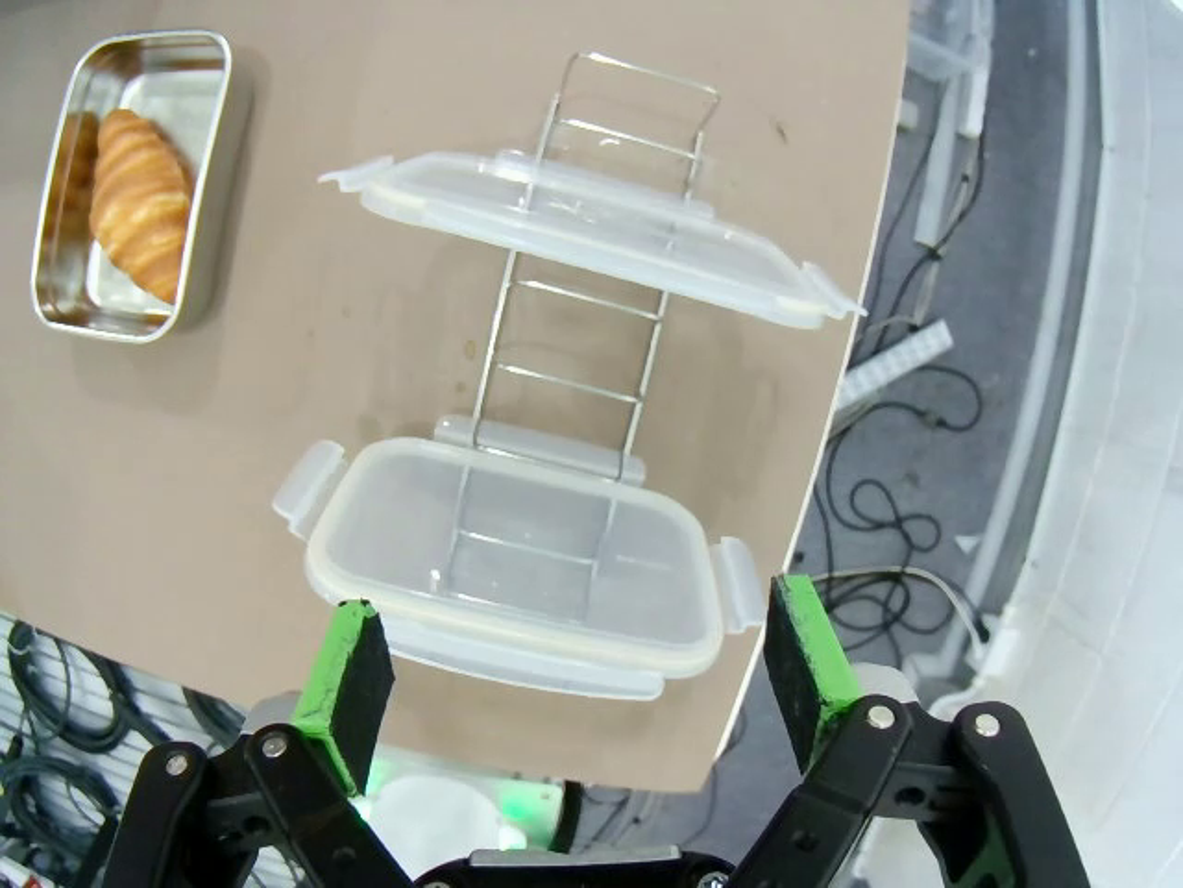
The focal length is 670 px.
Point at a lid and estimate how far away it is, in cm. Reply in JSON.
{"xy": [466, 544], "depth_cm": 30.1}
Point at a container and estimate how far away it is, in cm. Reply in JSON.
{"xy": [174, 78], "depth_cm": 33.1}
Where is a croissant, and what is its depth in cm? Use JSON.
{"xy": [141, 202], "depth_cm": 31.0}
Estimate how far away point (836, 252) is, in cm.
38.0
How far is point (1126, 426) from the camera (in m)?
1.084
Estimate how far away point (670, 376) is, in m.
0.392
